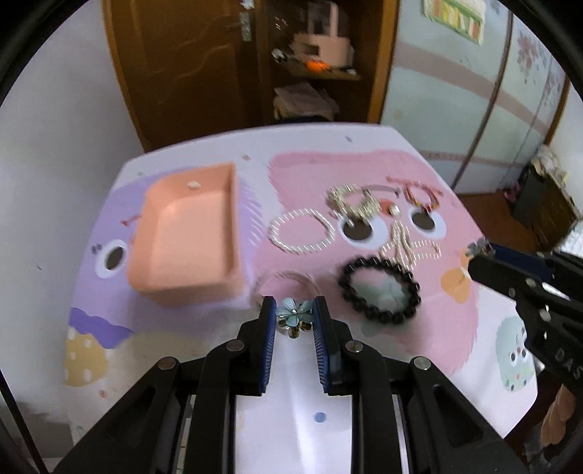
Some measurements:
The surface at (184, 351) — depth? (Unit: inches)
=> The depth is 7.6 in.
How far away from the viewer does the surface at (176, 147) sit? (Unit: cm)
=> Its depth is about 41.4 cm.
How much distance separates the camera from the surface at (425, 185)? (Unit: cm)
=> 33.3 cm or so.
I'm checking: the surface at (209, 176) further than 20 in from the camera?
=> no
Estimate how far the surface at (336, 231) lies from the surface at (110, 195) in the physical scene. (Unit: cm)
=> They're about 43.5 cm apart.
